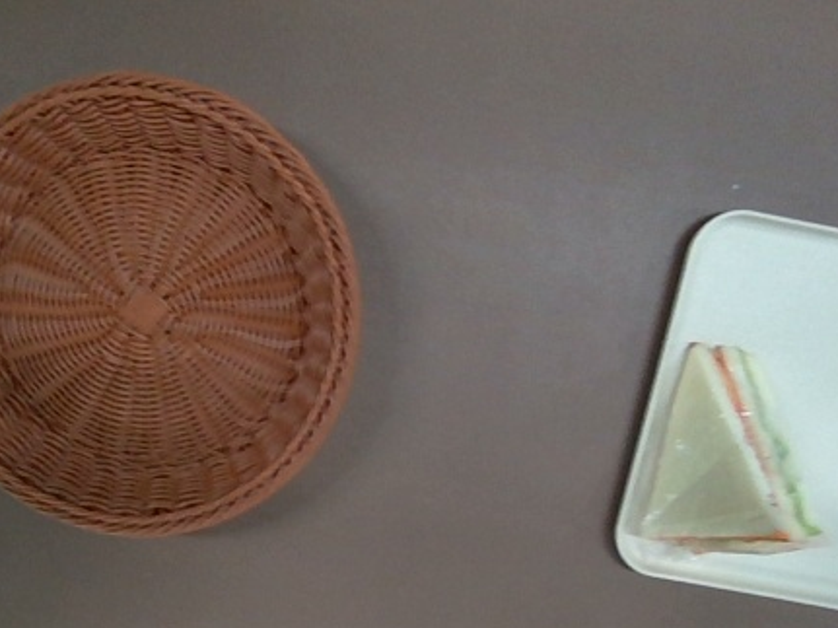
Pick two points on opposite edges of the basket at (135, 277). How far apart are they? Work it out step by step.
Actual span ≈ 29.0 cm
Opposite edges: (133, 74), (133, 533)
Span in pixels = 533 - 74 = 459 px
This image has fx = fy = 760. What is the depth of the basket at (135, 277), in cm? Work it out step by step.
Distance = focal length * actual span / span in pixels = 760 * 29.0 / 459 = 48.0 cm
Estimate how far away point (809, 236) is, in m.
0.51
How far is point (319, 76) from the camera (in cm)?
50.5
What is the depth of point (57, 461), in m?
0.53
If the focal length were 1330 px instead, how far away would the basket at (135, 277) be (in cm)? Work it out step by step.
Distance = focal length * actual span / span in pixels = 1330 * 29.0 / 459 = 84.0 cm
